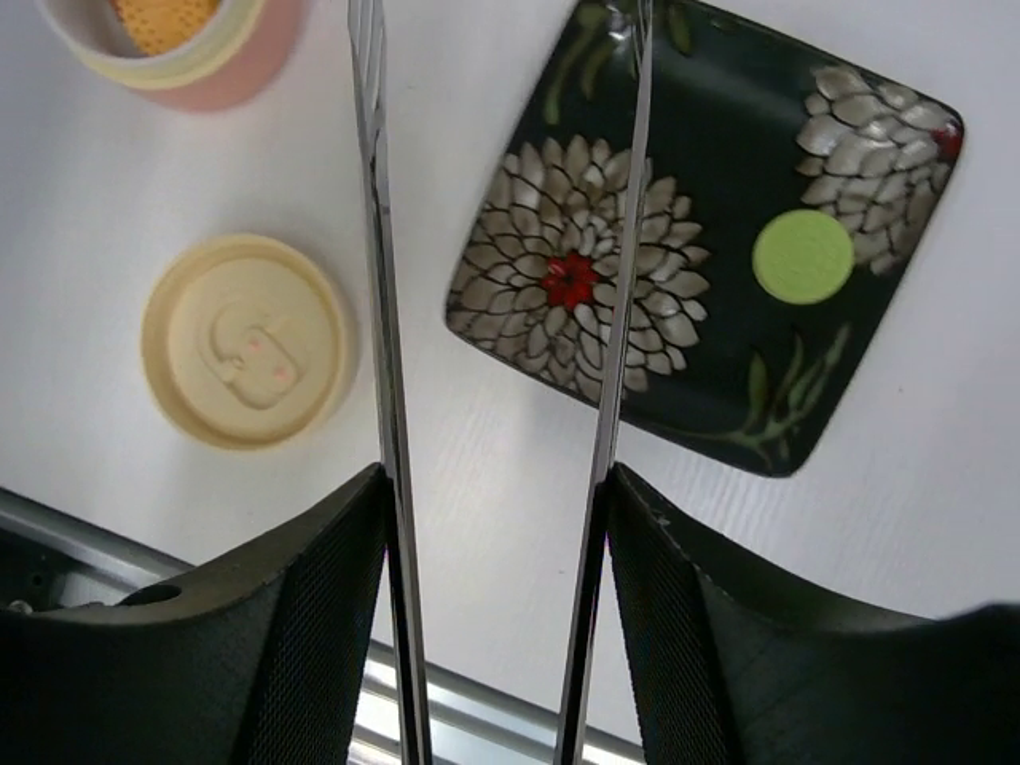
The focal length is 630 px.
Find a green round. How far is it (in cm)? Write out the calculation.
Position in the image: (802, 255)
Endpoints: (753, 257), (853, 257)
Size in the image = 853 - 753 = 100 px
Physical size ≈ 4.6 cm
Distance from the camera = focal length · physical size / size in the image = 630 · 4.6 / 100 = 29.0 cm
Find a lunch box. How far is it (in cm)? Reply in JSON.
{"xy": [176, 40], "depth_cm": 29.8}
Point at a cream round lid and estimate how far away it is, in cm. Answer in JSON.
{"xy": [247, 340], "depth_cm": 34.1}
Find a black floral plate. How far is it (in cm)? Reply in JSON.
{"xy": [702, 255], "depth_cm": 31.2}
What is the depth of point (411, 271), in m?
0.335
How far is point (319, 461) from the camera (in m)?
0.346
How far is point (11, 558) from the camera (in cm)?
35.9
